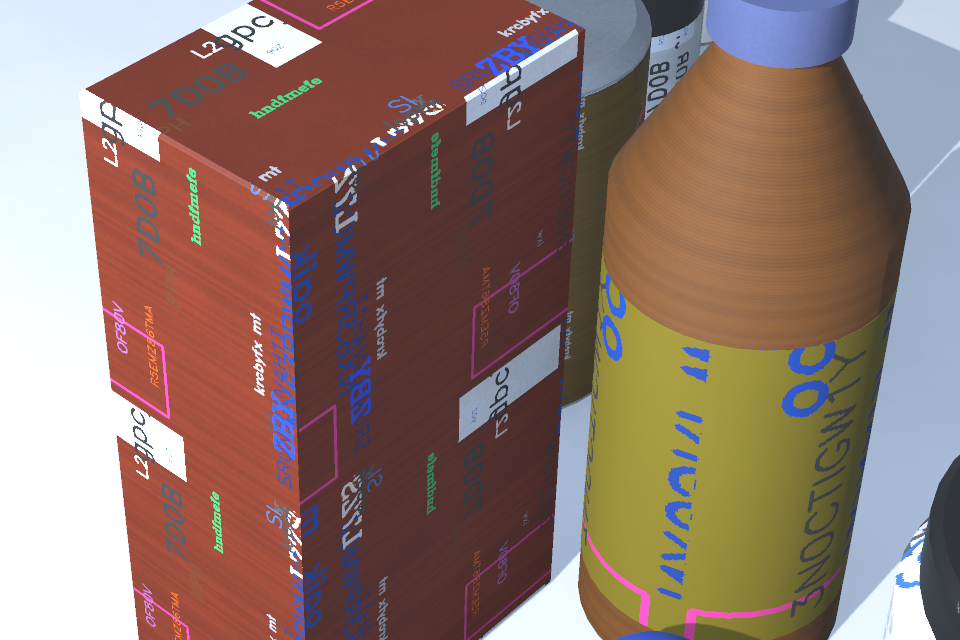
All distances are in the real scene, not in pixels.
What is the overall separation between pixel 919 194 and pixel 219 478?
30.3 cm

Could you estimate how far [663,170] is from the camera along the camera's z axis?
45.6 cm

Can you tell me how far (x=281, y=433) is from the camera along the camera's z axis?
1.431ft

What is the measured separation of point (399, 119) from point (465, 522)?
0.118 metres

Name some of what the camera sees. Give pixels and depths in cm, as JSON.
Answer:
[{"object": "bottle", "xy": [740, 336], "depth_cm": 45.8}]

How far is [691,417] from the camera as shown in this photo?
475 millimetres

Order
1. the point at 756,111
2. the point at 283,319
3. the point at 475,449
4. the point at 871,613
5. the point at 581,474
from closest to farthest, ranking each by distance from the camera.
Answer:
the point at 283,319
the point at 756,111
the point at 475,449
the point at 871,613
the point at 581,474

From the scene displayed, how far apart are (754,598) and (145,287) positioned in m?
0.161

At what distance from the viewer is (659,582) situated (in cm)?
50.9

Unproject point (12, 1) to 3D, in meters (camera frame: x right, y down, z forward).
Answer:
(-0.162, -0.110, 0.760)

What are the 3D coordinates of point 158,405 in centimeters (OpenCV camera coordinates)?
(-6.8, 1.8, 46.4)

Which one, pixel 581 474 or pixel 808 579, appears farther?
pixel 581 474

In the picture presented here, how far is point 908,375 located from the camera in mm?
617

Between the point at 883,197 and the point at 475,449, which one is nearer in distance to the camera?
the point at 883,197

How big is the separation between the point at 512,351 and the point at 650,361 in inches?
1.24

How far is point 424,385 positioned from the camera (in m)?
0.462

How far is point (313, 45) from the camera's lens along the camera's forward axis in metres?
0.440

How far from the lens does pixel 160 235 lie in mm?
431
